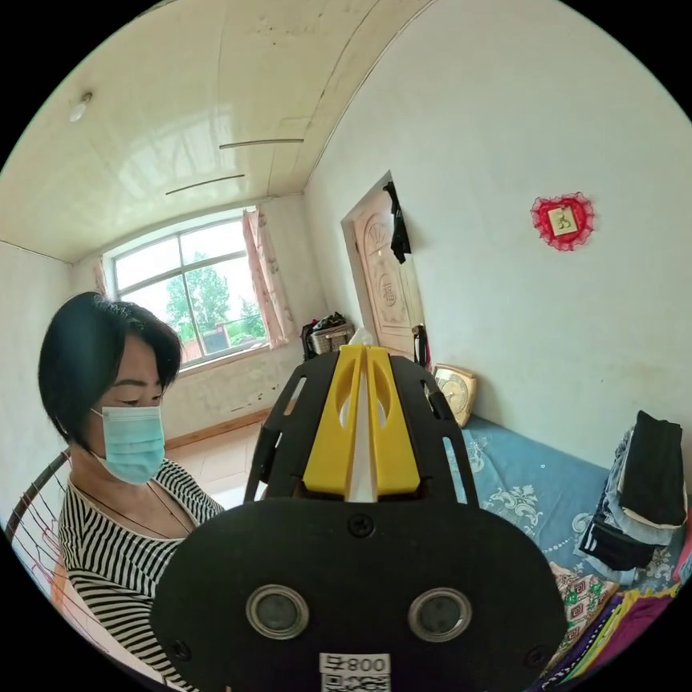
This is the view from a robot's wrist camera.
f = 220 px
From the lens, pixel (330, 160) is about 2.38 m away.
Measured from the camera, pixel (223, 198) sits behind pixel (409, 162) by 1.54 m.
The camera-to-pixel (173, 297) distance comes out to 3.30 m.
